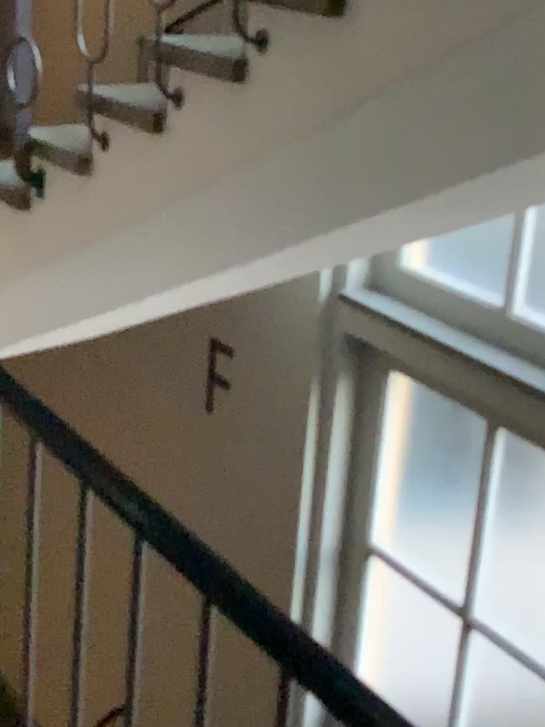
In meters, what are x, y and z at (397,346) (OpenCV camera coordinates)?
(0.50, -0.07, 4.95)

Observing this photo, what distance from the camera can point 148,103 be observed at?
272cm

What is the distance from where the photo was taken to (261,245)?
3.03 meters

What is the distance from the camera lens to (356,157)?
96.0 inches

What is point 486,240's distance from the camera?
15.3ft

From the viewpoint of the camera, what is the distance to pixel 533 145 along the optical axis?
2.36 meters

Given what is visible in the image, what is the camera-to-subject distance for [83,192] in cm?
304

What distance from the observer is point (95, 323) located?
3616 millimetres

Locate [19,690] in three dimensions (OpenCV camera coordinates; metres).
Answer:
(-0.37, 0.48, 1.87)

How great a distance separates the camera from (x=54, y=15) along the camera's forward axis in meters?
2.90

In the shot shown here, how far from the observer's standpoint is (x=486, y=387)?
15.7 feet
